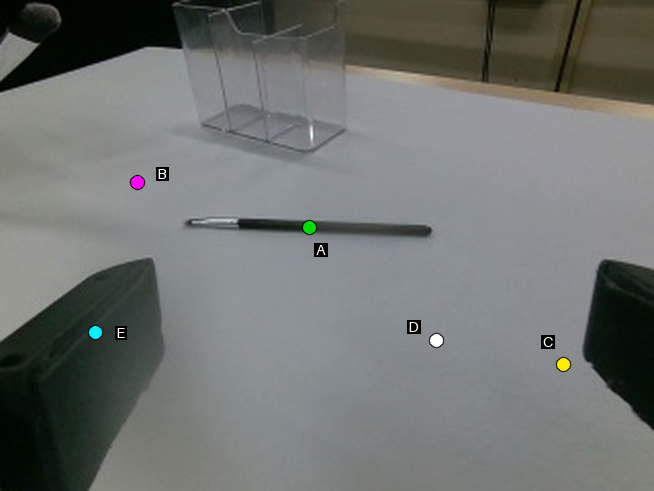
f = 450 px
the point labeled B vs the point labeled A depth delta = 6 cm
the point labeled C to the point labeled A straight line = 15 cm
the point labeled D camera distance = 20 cm
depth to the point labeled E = 7 cm
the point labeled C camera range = 18 cm
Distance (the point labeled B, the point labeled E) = 29 cm
